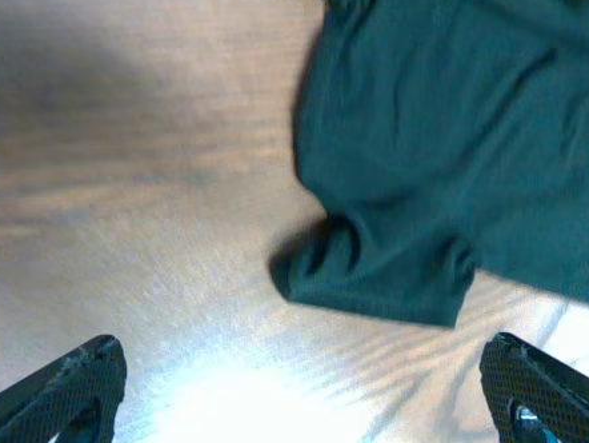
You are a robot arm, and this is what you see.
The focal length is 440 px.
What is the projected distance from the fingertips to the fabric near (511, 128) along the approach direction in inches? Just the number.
12.6
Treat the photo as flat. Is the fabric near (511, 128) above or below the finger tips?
above
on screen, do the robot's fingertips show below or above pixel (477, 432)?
above
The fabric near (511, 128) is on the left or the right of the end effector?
right
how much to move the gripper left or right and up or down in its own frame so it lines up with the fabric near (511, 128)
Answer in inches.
7.5 right, 1.6 down
